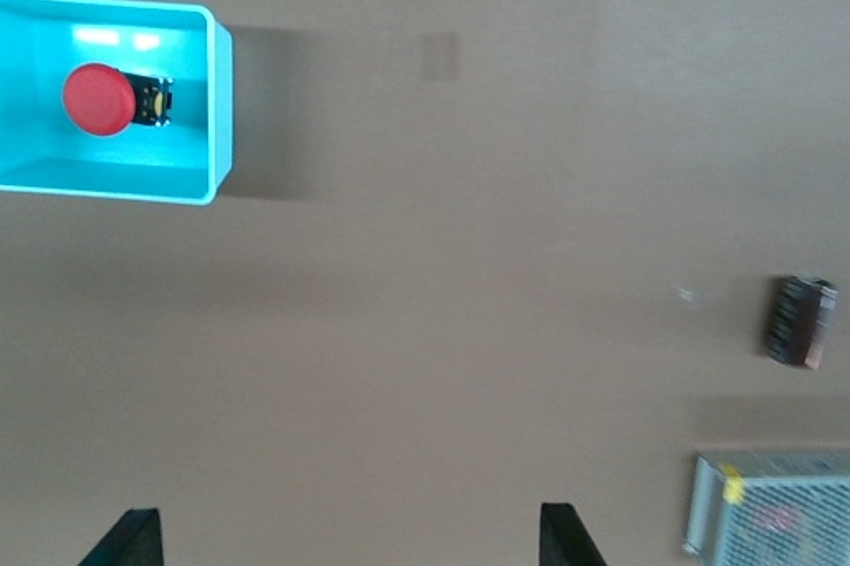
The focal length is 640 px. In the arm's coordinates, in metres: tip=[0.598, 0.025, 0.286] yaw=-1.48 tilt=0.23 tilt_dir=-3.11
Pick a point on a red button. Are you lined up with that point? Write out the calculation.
Red button: pixel (98, 100)
Where the gripper would land: (385, 233)
Error right in the picture: about -0.152 m
Error up in the picture: about 0.097 m
Picture right, in the arm's axes = (cos(yaw), sin(yaw)) = (cos(-1.48), sin(-1.48)) = (0.091, -0.996)
Picture up, in the arm's axes = (-sin(yaw), cos(yaw)) = (0.996, 0.091)
Move = error right * picture right + error up * picture up = -0.152 * (0.091, -0.996) + 0.097 * (0.996, 0.091) = (0.083, 0.160) m
New position = tip + move = (0.598, 0.025) + (0.083, 0.160) = (0.681, 0.185) m
Length of the move = sqrt(0.083^2 + 0.160^2) = 0.180 m
Lined up (within 0.02 m)? 0.180 >= 0.02, so no
